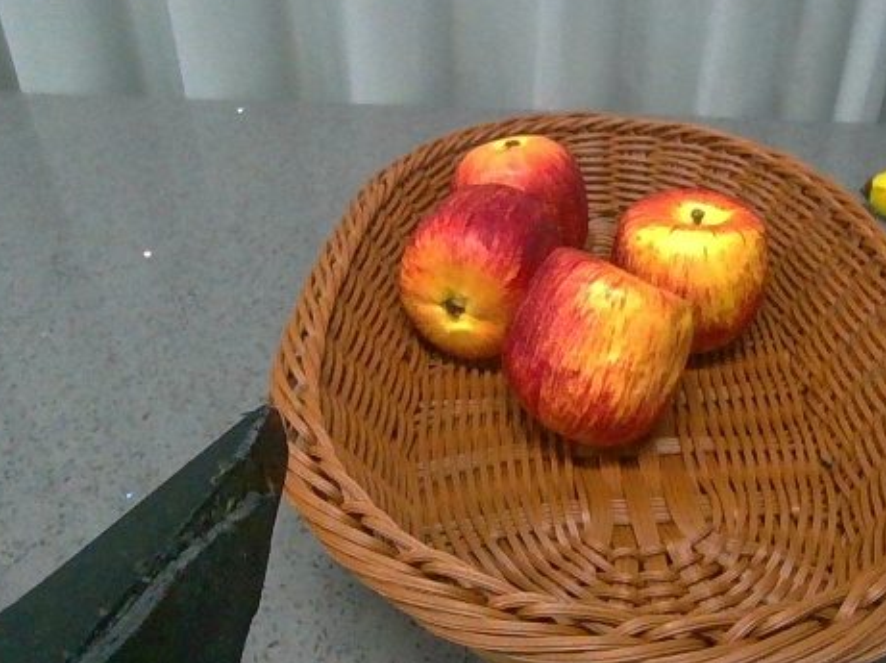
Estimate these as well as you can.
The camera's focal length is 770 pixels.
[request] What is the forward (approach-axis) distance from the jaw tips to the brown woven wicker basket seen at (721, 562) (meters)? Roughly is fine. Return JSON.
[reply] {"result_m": 0.09}
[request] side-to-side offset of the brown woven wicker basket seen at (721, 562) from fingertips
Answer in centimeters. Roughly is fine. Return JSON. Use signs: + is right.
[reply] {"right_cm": 5}
